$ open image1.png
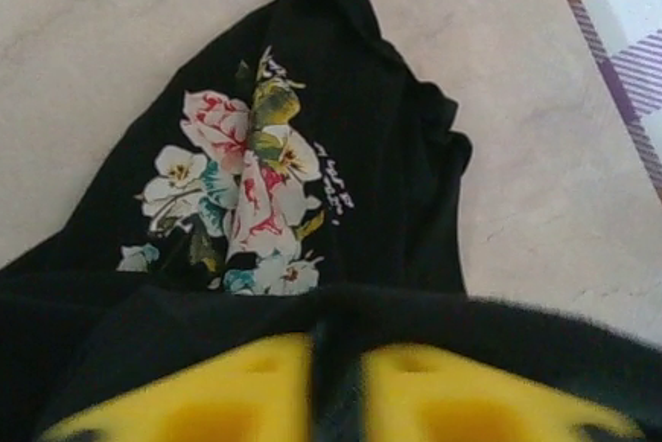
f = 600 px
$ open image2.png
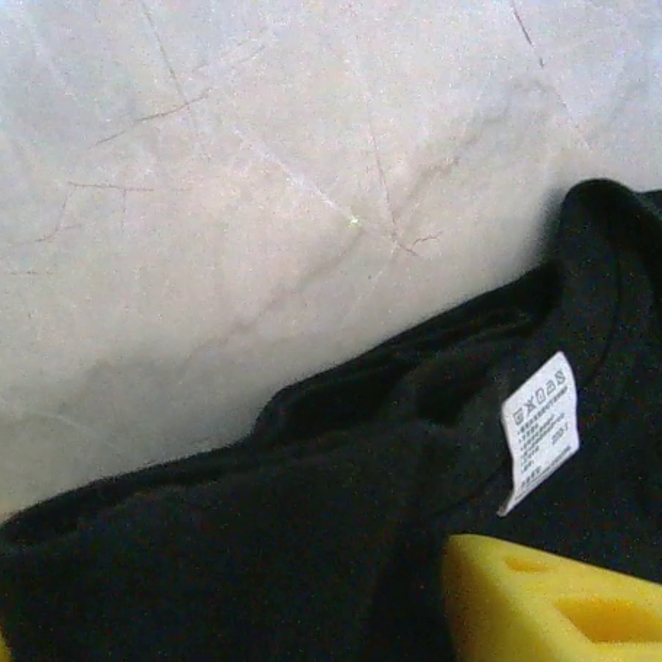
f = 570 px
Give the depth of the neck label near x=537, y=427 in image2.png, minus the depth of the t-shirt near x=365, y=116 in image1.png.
-28.5 centimeters
